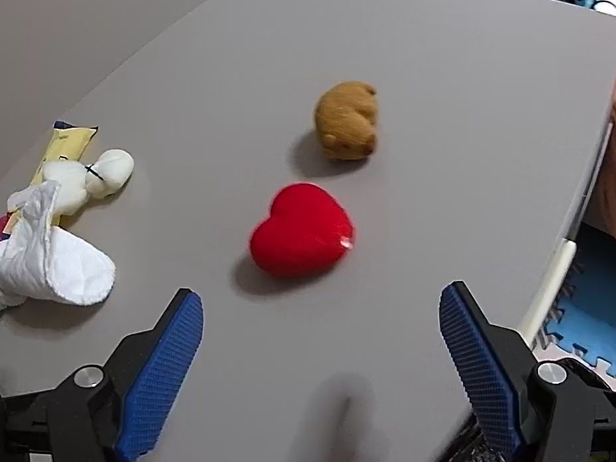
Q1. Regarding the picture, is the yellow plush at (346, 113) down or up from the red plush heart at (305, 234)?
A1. up

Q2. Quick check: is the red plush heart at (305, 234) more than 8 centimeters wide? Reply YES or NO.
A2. NO

